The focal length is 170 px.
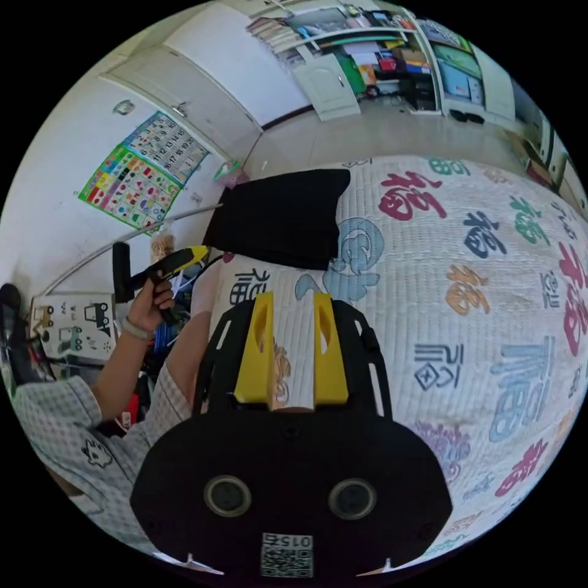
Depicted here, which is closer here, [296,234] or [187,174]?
[296,234]

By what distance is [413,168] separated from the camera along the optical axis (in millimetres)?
216

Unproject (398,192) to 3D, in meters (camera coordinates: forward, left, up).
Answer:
(0.224, -0.174, 0.175)

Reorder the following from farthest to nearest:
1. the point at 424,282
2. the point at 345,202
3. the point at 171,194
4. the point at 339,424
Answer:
the point at 171,194 > the point at 345,202 > the point at 424,282 > the point at 339,424

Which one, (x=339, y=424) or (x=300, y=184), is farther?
(x=300, y=184)

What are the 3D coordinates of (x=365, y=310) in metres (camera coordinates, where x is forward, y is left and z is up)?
(0.215, -0.094, -0.018)

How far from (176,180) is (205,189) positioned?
0.317m

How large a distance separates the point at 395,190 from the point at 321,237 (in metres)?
0.156

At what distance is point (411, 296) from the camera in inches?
7.39

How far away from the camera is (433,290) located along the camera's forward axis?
6.87 inches

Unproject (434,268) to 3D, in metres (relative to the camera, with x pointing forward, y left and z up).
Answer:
(0.179, -0.184, 0.038)

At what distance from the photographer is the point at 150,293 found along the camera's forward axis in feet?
0.806

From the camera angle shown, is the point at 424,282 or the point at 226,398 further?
the point at 424,282

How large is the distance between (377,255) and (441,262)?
91mm

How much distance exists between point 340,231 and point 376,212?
0.068 meters

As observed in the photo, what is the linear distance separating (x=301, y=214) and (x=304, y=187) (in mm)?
73

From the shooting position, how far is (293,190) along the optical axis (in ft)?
1.072

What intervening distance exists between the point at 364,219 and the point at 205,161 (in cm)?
185.8

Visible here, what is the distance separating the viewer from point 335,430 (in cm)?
4.3

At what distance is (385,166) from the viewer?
243mm

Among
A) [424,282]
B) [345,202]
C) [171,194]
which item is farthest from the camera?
[171,194]

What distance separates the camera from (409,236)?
0.676 ft

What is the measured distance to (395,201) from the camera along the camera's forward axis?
224 mm
